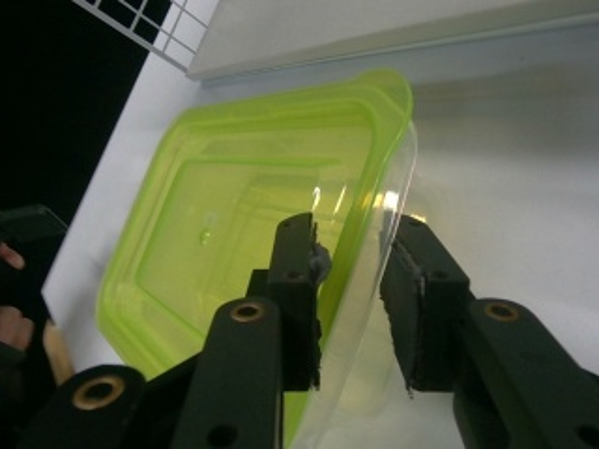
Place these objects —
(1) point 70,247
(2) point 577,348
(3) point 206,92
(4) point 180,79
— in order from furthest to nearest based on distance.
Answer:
(1) point 70,247, (4) point 180,79, (3) point 206,92, (2) point 577,348

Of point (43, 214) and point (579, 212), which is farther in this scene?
point (43, 214)

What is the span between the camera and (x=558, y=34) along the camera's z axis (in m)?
0.13

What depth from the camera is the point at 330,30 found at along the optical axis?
0.20 m

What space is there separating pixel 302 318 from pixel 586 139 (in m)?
0.10

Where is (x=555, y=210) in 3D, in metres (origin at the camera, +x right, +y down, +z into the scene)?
(0.072, -0.004, 0.111)

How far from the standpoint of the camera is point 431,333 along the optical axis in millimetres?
76

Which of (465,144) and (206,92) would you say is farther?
(206,92)

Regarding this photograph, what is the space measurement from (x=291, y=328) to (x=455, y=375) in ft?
0.11

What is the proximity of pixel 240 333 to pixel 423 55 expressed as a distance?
5.72 inches

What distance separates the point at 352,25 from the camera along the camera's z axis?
18.4 centimetres

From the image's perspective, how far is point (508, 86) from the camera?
13.4cm

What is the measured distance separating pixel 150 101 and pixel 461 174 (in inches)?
14.34

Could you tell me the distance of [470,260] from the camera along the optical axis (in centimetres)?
12.5

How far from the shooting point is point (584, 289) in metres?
0.10

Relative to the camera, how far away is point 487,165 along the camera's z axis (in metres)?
0.13

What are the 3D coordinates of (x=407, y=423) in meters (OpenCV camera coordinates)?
(0.033, 0.061, 0.123)

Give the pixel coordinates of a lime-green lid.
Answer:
[236, 244]
